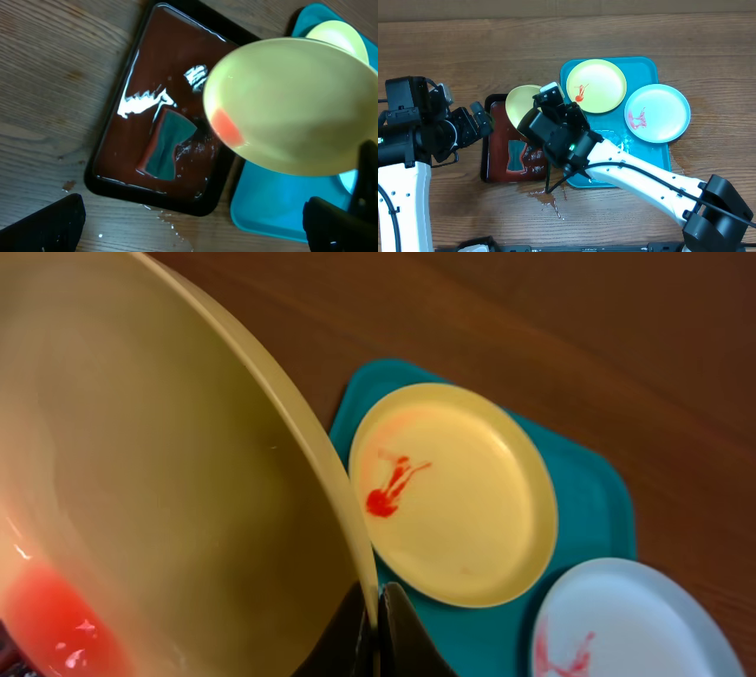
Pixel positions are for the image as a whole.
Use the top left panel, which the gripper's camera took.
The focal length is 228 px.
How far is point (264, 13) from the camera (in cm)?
36.7
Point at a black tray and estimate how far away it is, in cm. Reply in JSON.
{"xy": [110, 133], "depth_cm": 30.2}
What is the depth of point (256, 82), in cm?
23.4
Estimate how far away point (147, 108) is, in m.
0.316
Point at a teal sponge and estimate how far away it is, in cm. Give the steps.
Pixel: (167, 143)
Edge pixels: (154, 177), (181, 115)
Span in pixels = √((181 - 154)² + (177 - 115)²) = 68 px
Real span ≈ 9.8 cm
Distance from the camera = focal length · real span / span in pixels = 228 · 9.8 / 68 = 32.9 cm
